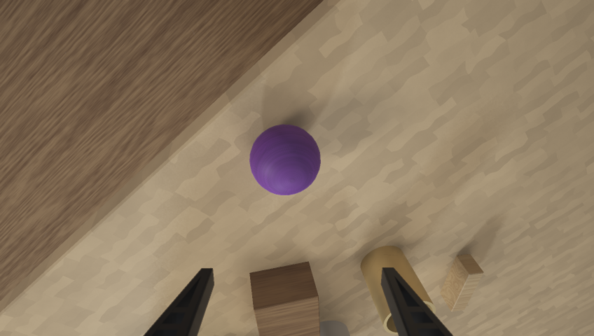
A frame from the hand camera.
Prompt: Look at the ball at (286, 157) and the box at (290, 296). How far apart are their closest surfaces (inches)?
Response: 5

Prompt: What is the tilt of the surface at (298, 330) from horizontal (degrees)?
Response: 0

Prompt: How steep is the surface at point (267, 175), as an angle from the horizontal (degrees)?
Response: 37

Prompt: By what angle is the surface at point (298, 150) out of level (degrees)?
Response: 49

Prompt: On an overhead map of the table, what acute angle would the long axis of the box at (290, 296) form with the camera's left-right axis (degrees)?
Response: 87

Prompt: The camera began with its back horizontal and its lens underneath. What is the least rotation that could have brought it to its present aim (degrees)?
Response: 37

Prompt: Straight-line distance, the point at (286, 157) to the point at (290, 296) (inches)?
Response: 7

